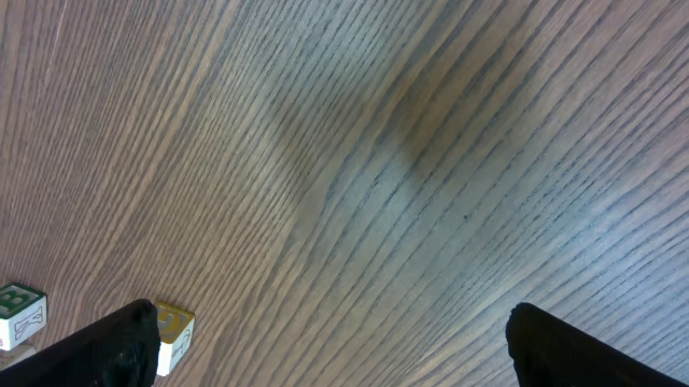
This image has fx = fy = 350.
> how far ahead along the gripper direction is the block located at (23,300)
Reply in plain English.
Only counting the approach direction, the block located at (23,300) is forward of the fingertip plane by 0.127 meters.
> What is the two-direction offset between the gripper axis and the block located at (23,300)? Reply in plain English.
To center the block located at (23,300) on the tool axis, the gripper moves 0.238 meters to the left and 0.109 meters down.
